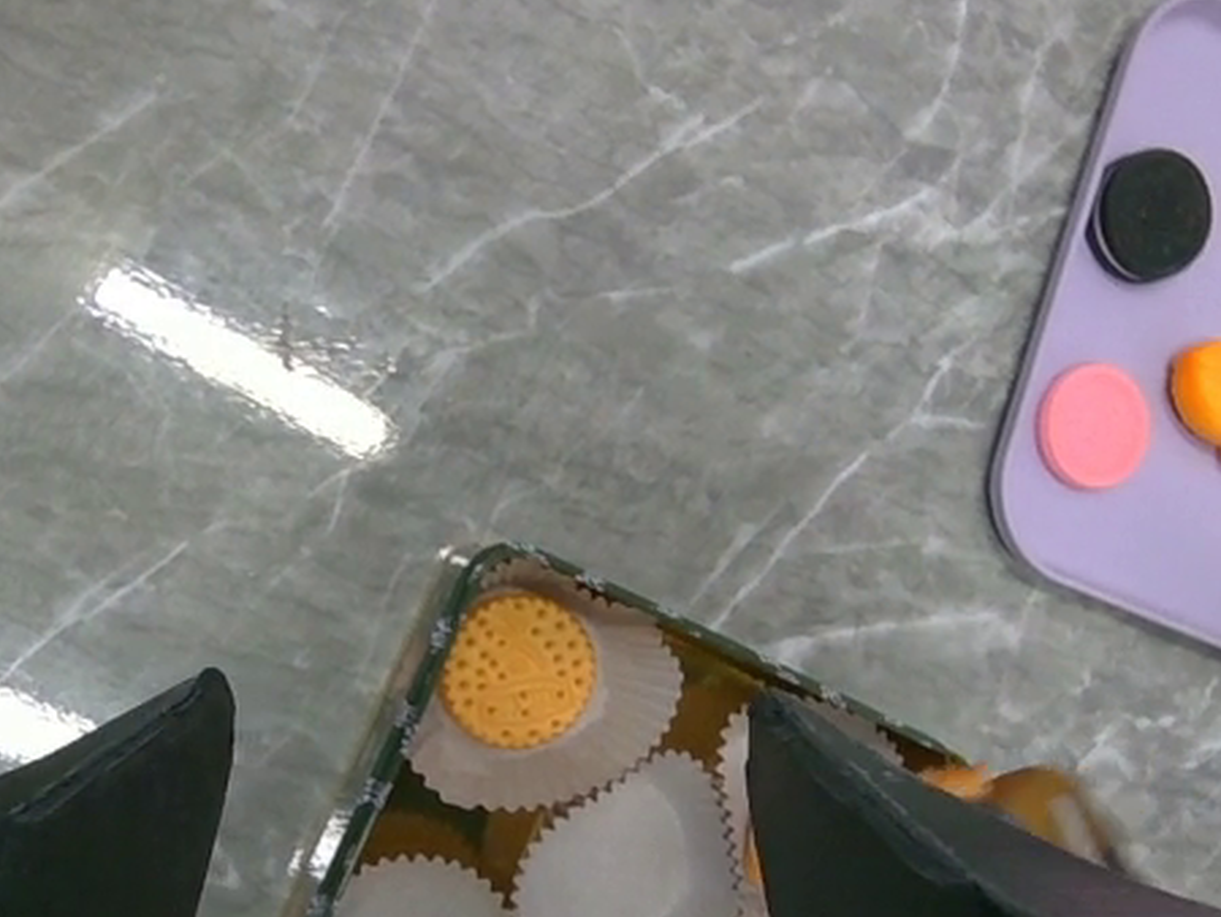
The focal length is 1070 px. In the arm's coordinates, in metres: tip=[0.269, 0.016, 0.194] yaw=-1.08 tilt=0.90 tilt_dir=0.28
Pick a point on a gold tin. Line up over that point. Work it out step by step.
Gold tin: pixel (343, 834)
Where the gripper would land: (354, 634)
Gap right in the picture ~ -0.006 m
Gap up in the picture ~ -0.052 m
Picture right, in the arm's axes = (cos(yaw), sin(yaw)) = (cos(-1.08), sin(-1.08)) = (0.471, -0.882)
Picture up, in the arm's axes = (-sin(yaw), cos(yaw)) = (0.882, 0.471)
Move = gap right * picture right + gap up * picture up = -0.006 * (0.471, -0.882) + (-0.052) * (0.882, 0.471) = (-0.049, -0.019) m
Target = tip + move = (0.269, 0.016) + (-0.049, -0.019) = (0.220, -0.003) m
Length of the move = sqrt((-0.049)**2 + (-0.019)**2) = 0.053 m
Lined up before the move (within 0.02 m)? 0.053 >= 0.02, so no
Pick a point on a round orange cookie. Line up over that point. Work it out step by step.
Round orange cookie: pixel (519, 671)
Where the gripper would land: (354, 634)
Gap right in the picture ~ 0.048 m
Gap up in the picture ~ -0.011 m
Picture right, in the arm's axes = (cos(yaw), sin(yaw)) = (cos(-1.08), sin(-1.08)) = (0.471, -0.882)
Picture up, in the arm's axes = (-sin(yaw), cos(yaw)) = (0.882, 0.471)
Move = gap right * picture right + gap up * picture up = 0.048 * (0.471, -0.882) + (-0.011) * (0.882, 0.471) = (0.013, -0.048) m
Target = tip + move = (0.269, 0.016) + (0.013, -0.048) = (0.282, -0.032) m
Length of the move = sqrt(0.013**2 + (-0.048)**2) = 0.050 m
Lined up before the move (within 0.02 m)? 0.050 >= 0.02, so no
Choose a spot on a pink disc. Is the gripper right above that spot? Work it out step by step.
Pink disc: pixel (1094, 427)
Where the gripper would land: (354, 634)
Gap right in the picture ~ 0.259 m
Gap up in the picture ~ 0.075 m
Picture right, in the arm's axes = (cos(yaw), sin(yaw)) = (cos(-1.08), sin(-1.08)) = (0.471, -0.882)
Picture up, in the arm's axes = (-sin(yaw), cos(yaw)) = (0.882, 0.471)
Move = gap right * picture right + gap up * picture up = 0.259 * (0.471, -0.882) + 0.075 * (0.882, 0.471) = (0.188, -0.193) m
Target = tip + move = (0.269, 0.016) + (0.188, -0.193) = (0.457, -0.177) m
Length of the move = sqrt(0.188**2 + (-0.193)**2) = 0.269 m
Lined up (within 0.02 m)? 0.269 >= 0.02, so no
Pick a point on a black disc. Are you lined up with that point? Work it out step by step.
Black disc: pixel (1151, 212)
Where the gripper would land: (354, 634)
Gap right in the picture ~ 0.274 m
Gap up in the picture ~ 0.150 m
Picture right, in the arm's axes = (cos(yaw), sin(yaw)) = (cos(-1.08), sin(-1.08)) = (0.471, -0.882)
Picture up, in the arm's axes = (-sin(yaw), cos(yaw)) = (0.882, 0.471)
Move = gap right * picture right + gap up * picture up = 0.274 * (0.471, -0.882) + 0.150 * (0.882, 0.471) = (0.261, -0.171) m
Target = tip + move = (0.269, 0.016) + (0.261, -0.171) = (0.530, -0.155) m
Length of the move = sqrt(0.261**2 + (-0.171)**2) = 0.312 m
Lined up (within 0.02 m)? 0.312 >= 0.02, so no
